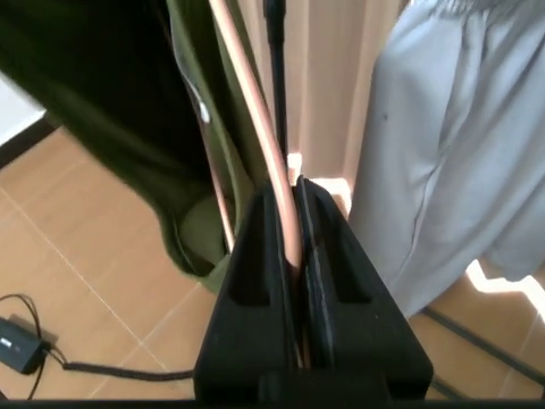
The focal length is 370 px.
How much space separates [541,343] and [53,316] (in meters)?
1.35

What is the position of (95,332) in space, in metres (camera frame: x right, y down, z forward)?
(-0.529, 0.383, 1.076)

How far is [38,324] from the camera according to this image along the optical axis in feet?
3.63

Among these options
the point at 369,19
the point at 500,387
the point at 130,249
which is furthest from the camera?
the point at 130,249

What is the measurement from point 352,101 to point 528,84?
463 mm

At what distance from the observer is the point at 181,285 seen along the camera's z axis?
1118 mm

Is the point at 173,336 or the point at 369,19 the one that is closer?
the point at 369,19

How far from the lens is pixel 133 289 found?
1.13 meters

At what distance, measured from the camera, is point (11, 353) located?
1.01 meters

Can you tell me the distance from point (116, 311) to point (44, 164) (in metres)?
0.74

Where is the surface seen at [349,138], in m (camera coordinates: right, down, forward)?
(0.184, -0.159, 0.891)

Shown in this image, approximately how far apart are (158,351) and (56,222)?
63.7 cm

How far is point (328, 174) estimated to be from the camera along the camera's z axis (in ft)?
3.45

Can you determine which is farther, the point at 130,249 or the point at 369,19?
the point at 130,249

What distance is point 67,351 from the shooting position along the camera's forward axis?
41.55 inches

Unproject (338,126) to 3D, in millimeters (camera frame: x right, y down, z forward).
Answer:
(157, -184, 879)

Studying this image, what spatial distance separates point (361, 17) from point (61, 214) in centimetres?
119.5

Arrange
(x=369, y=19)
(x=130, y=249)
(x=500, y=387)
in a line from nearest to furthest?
(x=369, y=19)
(x=500, y=387)
(x=130, y=249)

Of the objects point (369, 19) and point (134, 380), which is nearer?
point (369, 19)

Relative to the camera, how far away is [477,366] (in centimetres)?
89.4

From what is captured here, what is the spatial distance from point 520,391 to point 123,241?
1.18 metres

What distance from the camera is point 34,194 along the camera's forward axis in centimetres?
136.9

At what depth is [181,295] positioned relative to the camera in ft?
3.61
